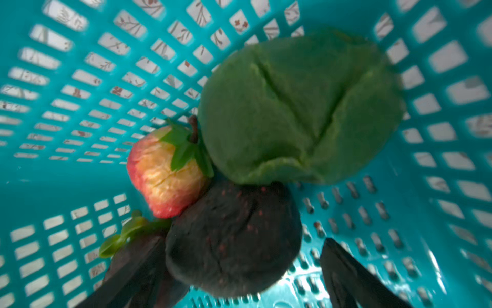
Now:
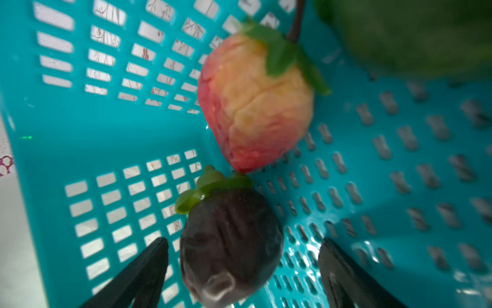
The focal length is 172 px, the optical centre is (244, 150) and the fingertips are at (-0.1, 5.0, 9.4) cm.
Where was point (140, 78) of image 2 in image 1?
[76, 146]
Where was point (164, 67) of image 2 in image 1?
[99, 140]
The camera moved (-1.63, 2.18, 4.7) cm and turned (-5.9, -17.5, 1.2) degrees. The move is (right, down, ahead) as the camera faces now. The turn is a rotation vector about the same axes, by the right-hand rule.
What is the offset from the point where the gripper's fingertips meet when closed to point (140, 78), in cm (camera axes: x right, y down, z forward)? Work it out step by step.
In image 1: (76, 146)
Lens distortion: small
With the camera's turn undone = (76, 146) rotated by (5.9, 17.5, -1.2) degrees = (156, 133)
Shift in y = 133 − 78 = 55 px
Pixels from centre = 133 − 150 = -17 px
Depth = (focal length × move down − pixels from centre × move ahead) ÷ shift = (172 × 2.18 − (-17) × 4.7) ÷ 55 = (374.96 − (-79.9)) ÷ 55 = 454.86 ÷ 55 = 8.3 cm
Right of the camera ≈ -5.0 cm
Down from the camera ≈ -3.2 cm
Offset = (right, down, depth) − fingertips = (-5.0, -3.2, 8.3) − (-0.1, 5.0, 9.4) = (-4.9, -8.2, -1.1) cm
Between the fingers? no
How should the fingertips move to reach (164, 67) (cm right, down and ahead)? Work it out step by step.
In image 1: (99, 140)
Lens distortion: small
With the camera's turn undone = (99, 140) rotated by (5.9, 17.5, -1.2) degrees = (171, 127)
Shift in y = 127 − 67 = 60 px
Pixels from centre = 127 − 150 = -23 px
Depth = (focal length × move down − pixels from centre × move ahead) ÷ shift = (172 × 2.18 − (-23) × 4.7) ÷ 60 = (374.96 − (-108.1)) ÷ 60 = 483.06 ÷ 60 = 8.1 cm
Right of the camera ≈ -3.8 cm
Down from the camera ≈ -3.6 cm
Offset = (right, down, depth) − fingertips = (-3.8, -3.6, 8.1) − (-0.1, 5.0, 9.4) = (-3.7, -8.6, -1.3) cm
Between the fingers? no
